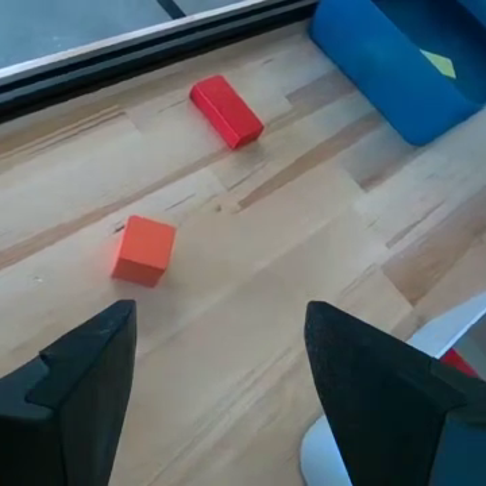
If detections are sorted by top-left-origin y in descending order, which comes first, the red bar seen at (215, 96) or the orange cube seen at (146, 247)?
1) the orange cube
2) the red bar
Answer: 1
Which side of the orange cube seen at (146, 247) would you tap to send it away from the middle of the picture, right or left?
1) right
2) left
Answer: 1
